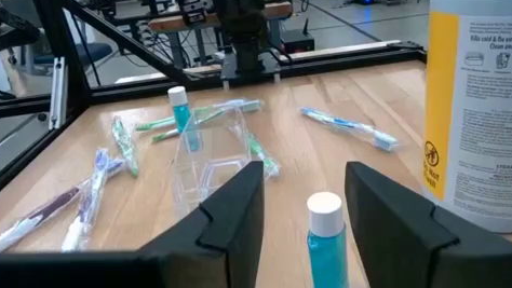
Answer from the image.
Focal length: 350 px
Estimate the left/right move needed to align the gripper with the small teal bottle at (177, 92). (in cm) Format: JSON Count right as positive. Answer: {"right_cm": -14.3}
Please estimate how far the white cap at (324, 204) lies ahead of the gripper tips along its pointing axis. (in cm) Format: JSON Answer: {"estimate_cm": 9.5}
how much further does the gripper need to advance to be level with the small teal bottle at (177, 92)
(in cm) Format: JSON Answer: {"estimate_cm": 35.5}
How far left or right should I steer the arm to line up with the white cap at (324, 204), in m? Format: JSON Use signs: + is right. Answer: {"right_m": 0.020}
